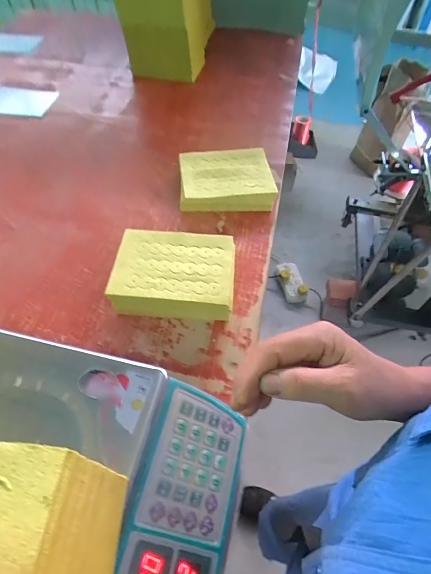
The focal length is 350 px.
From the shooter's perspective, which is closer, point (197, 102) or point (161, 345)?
point (161, 345)

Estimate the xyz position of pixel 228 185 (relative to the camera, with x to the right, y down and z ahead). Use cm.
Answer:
(2.2, -17.4, 60.2)

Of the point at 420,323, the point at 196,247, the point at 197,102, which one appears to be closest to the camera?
the point at 196,247

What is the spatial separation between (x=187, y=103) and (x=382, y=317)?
3.287 ft

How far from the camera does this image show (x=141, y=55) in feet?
2.585

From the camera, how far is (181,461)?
13.01 inches

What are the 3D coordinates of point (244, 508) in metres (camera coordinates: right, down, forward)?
(0.092, 0.708, 1.115)

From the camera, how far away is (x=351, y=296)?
1325 mm

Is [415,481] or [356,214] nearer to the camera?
[415,481]

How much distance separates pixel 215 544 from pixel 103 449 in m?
0.135

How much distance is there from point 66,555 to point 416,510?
19.1 cm

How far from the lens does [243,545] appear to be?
3.717 ft

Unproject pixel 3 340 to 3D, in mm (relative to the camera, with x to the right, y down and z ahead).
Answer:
(-214, 54, 352)

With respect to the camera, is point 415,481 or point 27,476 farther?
point 415,481

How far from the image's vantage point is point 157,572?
0.943ft

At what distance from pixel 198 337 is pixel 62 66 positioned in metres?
0.770

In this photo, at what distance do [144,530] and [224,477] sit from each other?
0.288 feet

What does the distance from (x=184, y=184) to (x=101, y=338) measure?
29.6 cm

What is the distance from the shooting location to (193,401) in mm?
360

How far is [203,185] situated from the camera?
59.6 centimetres

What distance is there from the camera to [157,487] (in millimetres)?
310

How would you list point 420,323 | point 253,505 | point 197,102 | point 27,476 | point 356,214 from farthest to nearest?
1. point 356,214
2. point 420,323
3. point 253,505
4. point 197,102
5. point 27,476

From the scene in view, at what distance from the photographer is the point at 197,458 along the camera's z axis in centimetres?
34.0
